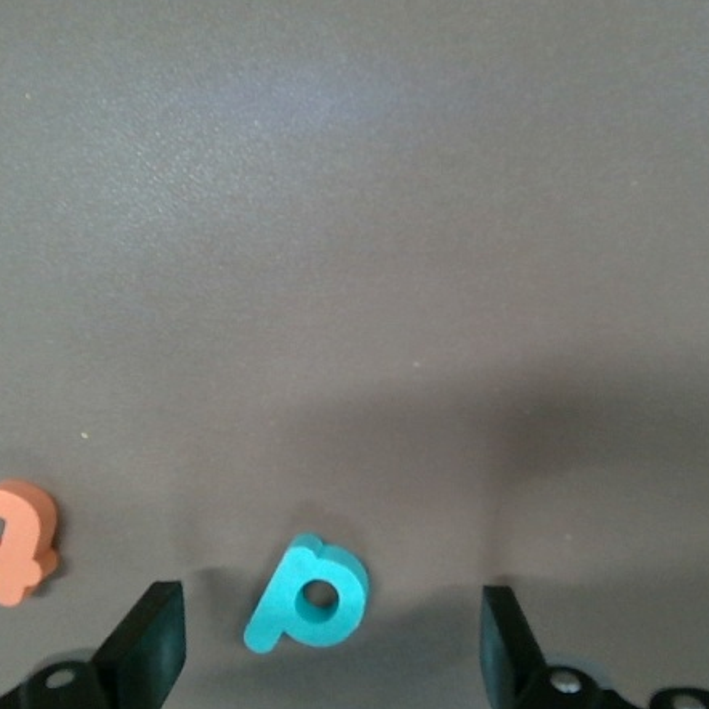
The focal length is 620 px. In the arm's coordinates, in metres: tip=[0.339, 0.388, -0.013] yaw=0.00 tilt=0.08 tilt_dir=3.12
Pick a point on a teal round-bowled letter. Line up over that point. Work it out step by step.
Teal round-bowled letter: pixel (310, 595)
Where the gripper would land: (337, 608)
Error right in the picture ≈ -0.006 m
Error up in the picture ≈ 0.005 m
Picture right, in the arm's axes = (cos(yaw), sin(yaw)) = (cos(0.00), sin(0.00)) = (1.000, 0.000)
Picture up, in the arm's axes = (-sin(yaw), cos(yaw)) = (0.000, 1.000)
Move = error right × picture right + error up × picture up = -0.006 × (1.000, 0.000) + 0.005 × (0.000, 1.000) = (-0.006, 0.005) m
Target = tip + move = (0.339, 0.388) + (-0.006, 0.005) = (0.333, 0.393) m
Length of the move = √((-0.006)² + 0.005²) = 0.008 m
Lined up before the move (within 0.02 m)? 0.008 < 0.02, so yes
